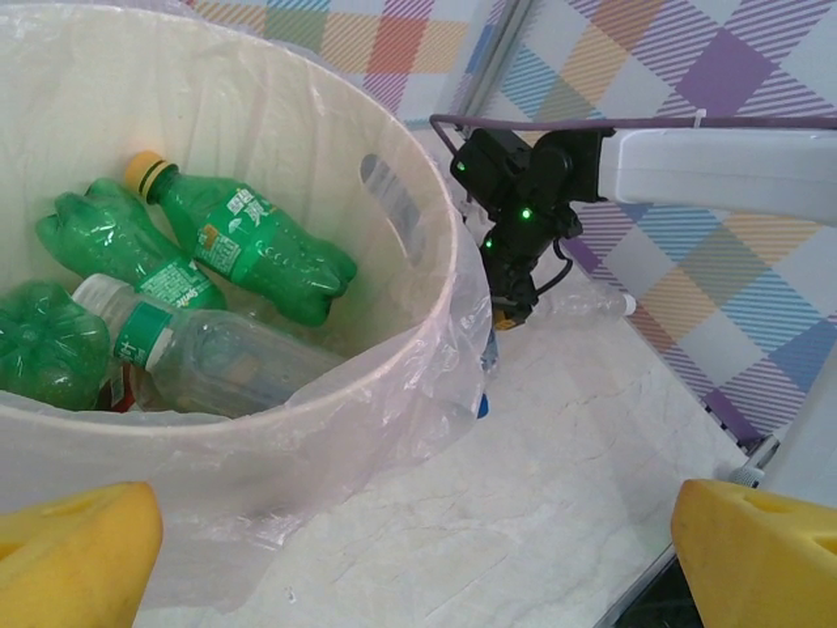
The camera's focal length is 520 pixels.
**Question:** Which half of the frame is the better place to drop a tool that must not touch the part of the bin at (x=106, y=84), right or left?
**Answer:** Right.

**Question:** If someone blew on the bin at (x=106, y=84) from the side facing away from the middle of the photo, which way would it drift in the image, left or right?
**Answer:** Right.

